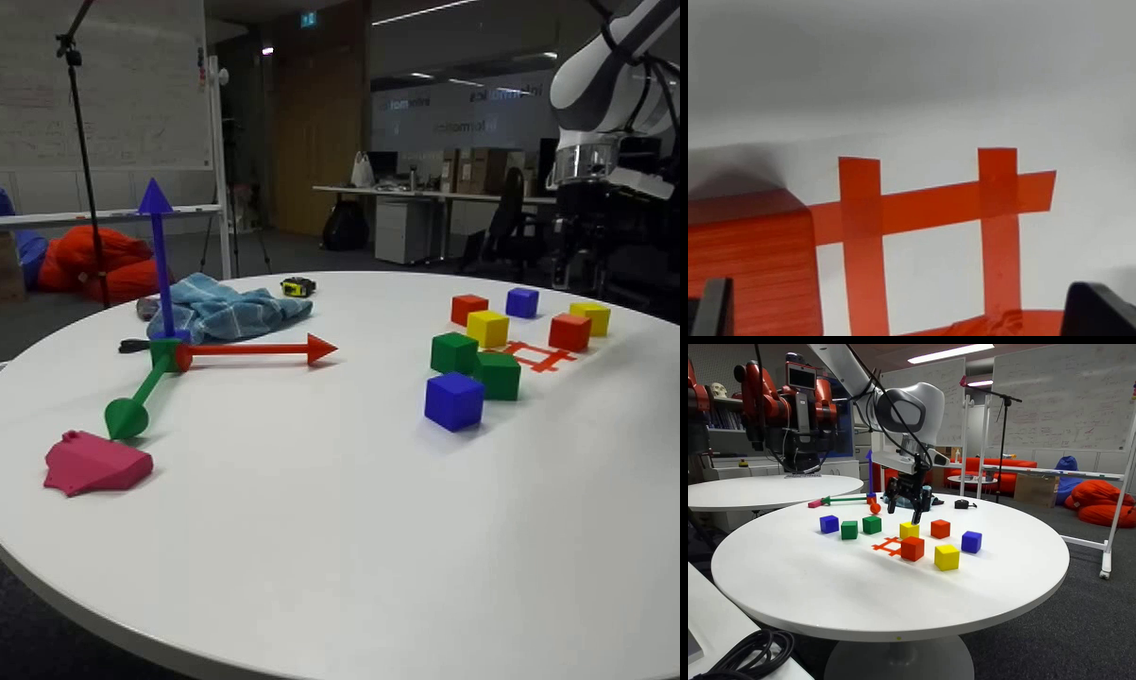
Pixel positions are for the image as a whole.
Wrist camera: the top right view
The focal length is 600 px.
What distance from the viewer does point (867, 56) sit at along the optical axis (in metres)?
0.258

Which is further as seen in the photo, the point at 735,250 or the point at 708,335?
the point at 735,250

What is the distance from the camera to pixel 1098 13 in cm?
29.4

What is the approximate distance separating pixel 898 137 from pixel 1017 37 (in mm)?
66

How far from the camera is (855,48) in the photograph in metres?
0.256

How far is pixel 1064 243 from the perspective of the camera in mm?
303

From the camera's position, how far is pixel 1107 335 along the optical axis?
0.495 ft

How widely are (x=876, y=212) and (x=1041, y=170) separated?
78 mm

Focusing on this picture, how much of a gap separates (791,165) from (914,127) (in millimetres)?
56

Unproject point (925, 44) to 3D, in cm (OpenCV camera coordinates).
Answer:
(0.4, -5.2, 26.7)

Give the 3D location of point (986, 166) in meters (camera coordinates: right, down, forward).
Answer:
(0.031, 0.000, 0.283)

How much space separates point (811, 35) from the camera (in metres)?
0.248

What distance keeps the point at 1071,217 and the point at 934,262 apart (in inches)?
2.68

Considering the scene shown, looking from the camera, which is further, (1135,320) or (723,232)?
(723,232)

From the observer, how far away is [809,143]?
0.253 m

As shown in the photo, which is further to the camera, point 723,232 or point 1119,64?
point 1119,64

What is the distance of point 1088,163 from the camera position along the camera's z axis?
0.302 m
